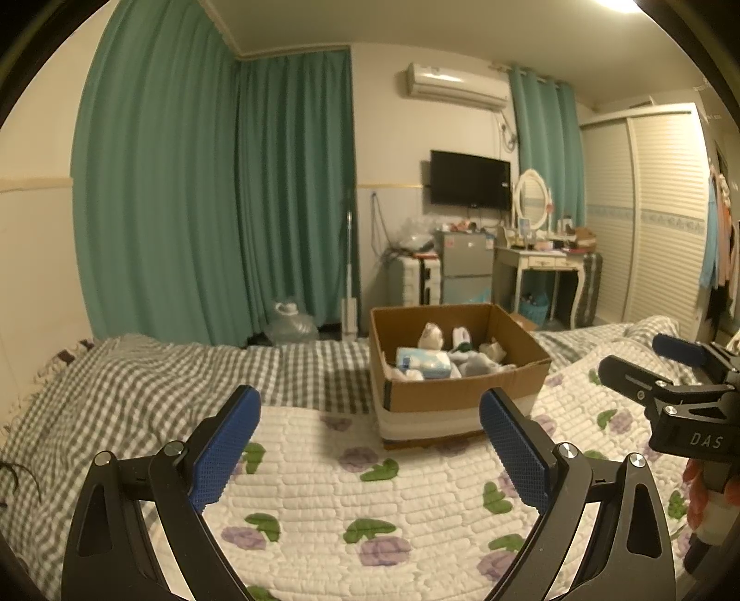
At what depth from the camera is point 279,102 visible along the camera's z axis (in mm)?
1702

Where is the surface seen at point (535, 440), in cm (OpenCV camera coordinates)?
(5.3, 4.1, 7.2)

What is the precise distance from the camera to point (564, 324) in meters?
2.099

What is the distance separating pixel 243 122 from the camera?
1.650m

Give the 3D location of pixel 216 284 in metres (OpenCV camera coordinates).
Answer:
(-0.895, -0.158, 1.520)

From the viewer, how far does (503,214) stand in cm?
204.3

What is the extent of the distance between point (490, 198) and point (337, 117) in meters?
1.333

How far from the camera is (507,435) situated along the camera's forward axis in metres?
0.085

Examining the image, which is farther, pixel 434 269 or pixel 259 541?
pixel 434 269

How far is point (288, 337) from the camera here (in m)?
1.527

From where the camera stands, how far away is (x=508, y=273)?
1974 mm

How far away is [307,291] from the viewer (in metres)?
2.178

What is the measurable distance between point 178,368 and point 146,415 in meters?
0.178

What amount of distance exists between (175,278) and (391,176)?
159.1 centimetres

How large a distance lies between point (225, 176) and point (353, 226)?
100.8 cm

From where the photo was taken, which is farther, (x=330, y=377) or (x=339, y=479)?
(x=330, y=377)

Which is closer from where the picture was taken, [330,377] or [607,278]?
[330,377]

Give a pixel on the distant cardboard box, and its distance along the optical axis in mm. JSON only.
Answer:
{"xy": [463, 393], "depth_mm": 280}
